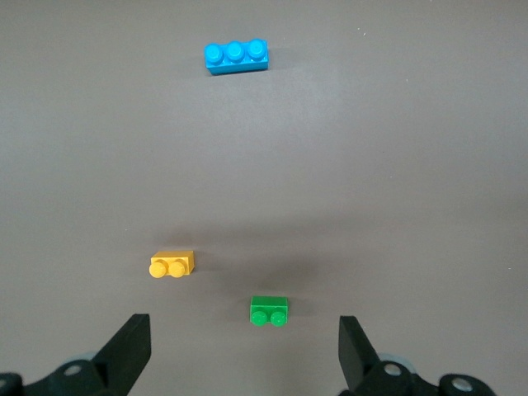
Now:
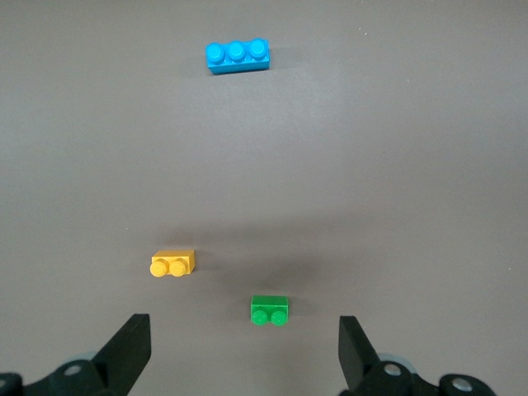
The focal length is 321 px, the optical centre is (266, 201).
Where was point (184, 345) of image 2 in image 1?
[183, 346]
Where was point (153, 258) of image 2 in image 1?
[153, 259]
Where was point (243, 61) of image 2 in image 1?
[242, 61]
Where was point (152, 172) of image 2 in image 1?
[151, 172]
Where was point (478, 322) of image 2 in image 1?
[477, 322]
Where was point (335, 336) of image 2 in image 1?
[335, 336]
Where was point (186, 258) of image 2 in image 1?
[186, 259]
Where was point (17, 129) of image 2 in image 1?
[16, 130]
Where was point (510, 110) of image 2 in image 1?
[509, 110]
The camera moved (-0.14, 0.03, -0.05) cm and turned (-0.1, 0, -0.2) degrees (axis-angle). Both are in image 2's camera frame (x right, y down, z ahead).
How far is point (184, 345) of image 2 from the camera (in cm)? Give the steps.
Same point in image 1: (183, 346)
Lens distortion: small
Corrected for the turn = (183, 346) rotated by (0.1, 0, 0.2) degrees = (183, 345)
Disparity in x = 183 − 184 = -1 px, too small to triangulate
Estimated depth ≈ 58.9 cm
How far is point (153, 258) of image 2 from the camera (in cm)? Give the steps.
Same point in image 1: (153, 259)
Lens distortion: small
Corrected for the turn = (153, 259) rotated by (0.1, 0, 0.2) degrees = (153, 258)
Disparity in x = 153 − 153 = 0 px, too small to triangulate
Estimated depth ≈ 52.6 cm
